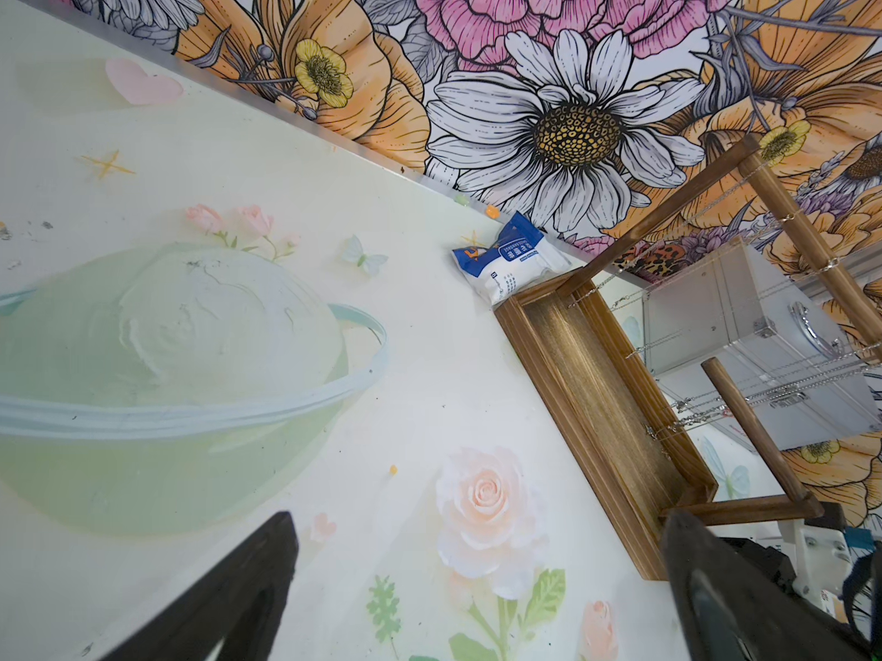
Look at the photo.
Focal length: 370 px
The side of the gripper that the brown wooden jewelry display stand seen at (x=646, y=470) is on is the right.
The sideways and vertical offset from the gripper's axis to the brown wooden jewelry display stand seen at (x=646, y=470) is 19.3 cm to the right and 26.1 cm down.
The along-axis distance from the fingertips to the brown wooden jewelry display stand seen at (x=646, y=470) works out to 26.1 cm.
